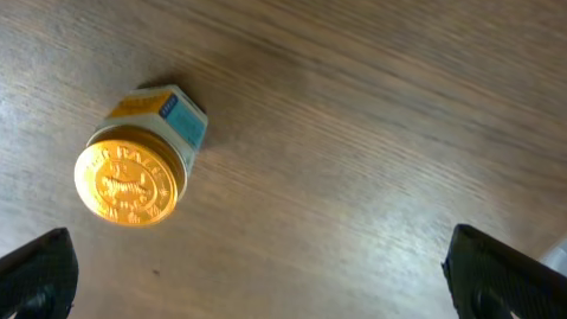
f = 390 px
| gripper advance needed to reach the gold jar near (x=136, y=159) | 4.3 cm |
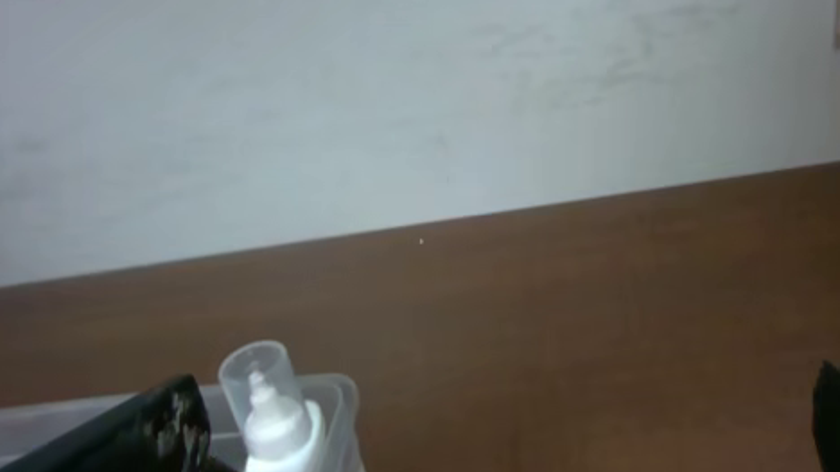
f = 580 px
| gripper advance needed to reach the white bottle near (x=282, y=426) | 12.1 cm |
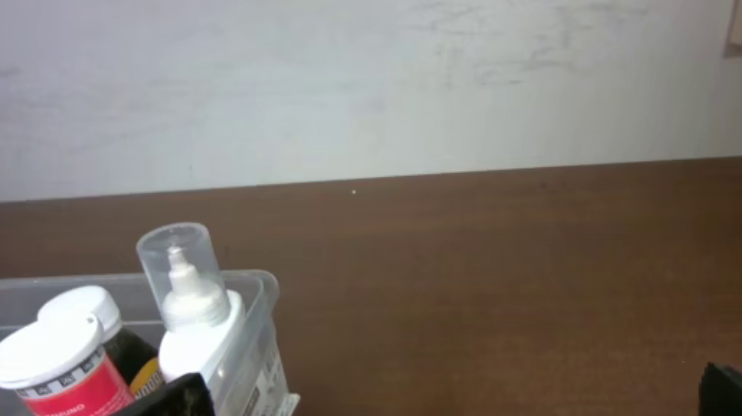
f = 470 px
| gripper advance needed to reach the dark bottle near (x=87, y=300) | 11.7 cm |
